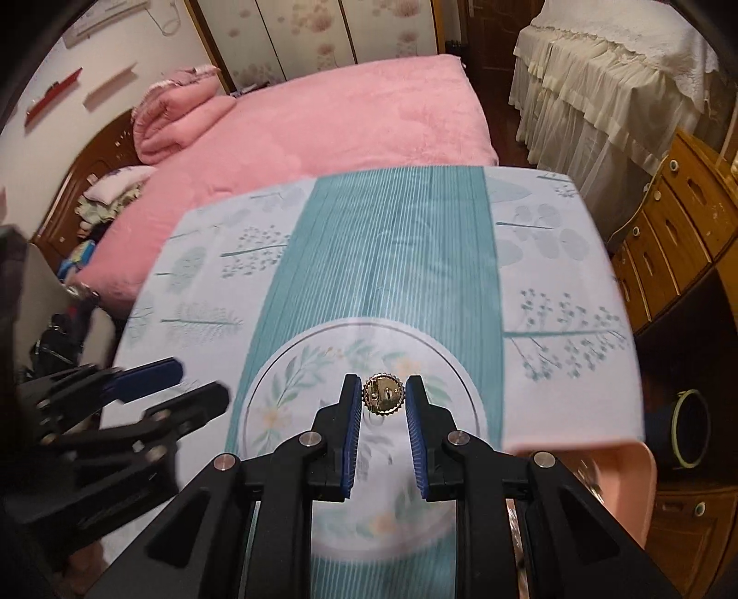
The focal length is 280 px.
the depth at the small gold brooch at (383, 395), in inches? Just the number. 4.7
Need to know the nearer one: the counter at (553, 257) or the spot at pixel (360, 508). spot at pixel (360, 508)
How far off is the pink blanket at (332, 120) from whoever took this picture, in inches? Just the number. 29.7
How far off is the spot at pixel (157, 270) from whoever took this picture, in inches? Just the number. 14.1
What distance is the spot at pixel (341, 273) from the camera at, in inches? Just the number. 10.7
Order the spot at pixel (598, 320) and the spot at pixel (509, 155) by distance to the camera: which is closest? spot at pixel (598, 320)
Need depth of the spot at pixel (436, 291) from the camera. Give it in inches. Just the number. 9.6
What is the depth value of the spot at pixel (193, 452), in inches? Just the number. 8.2
